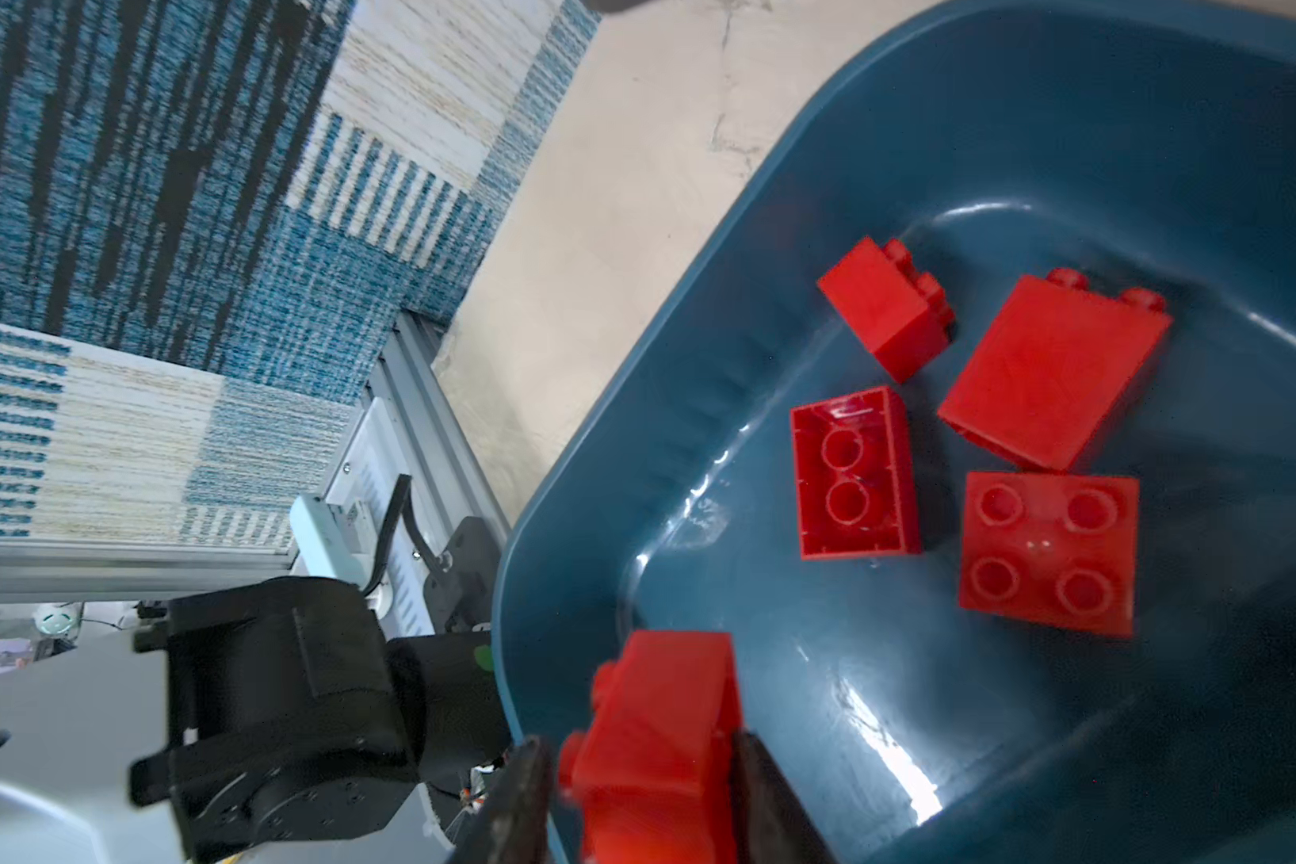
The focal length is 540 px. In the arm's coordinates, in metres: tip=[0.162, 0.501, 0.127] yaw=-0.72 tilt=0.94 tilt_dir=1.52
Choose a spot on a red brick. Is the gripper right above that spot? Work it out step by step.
Red brick: pixel (663, 779)
Spot straight below the gripper: (860, 696)
Error right in the picture: about 0.016 m (measured parallel to the ground, though from here the point appears left of the landing spot)
Error up in the picture: about 0.005 m (measured parallel to the ground, though from here the point appears below the landing spot)
Picture right, in the arm's axes = (cos(yaw), sin(yaw)) = (cos(-0.72), sin(-0.72)) = (0.752, -0.659)
Picture up, in the arm's axes = (-sin(yaw), cos(yaw)) = (0.659, 0.752)
Move = error right * picture right + error up * picture up = 0.016 * (0.752, -0.659) + 0.005 * (0.659, 0.752) = (0.015, -0.007) m
New position = tip + move = (0.162, 0.501) + (0.015, -0.007) = (0.177, 0.494) m
Length of the move = sqrt(0.015^2 + (-0.007)^2) = 0.017 m
Lined up (within 0.02 m)? 0.017 < 0.02, so yes
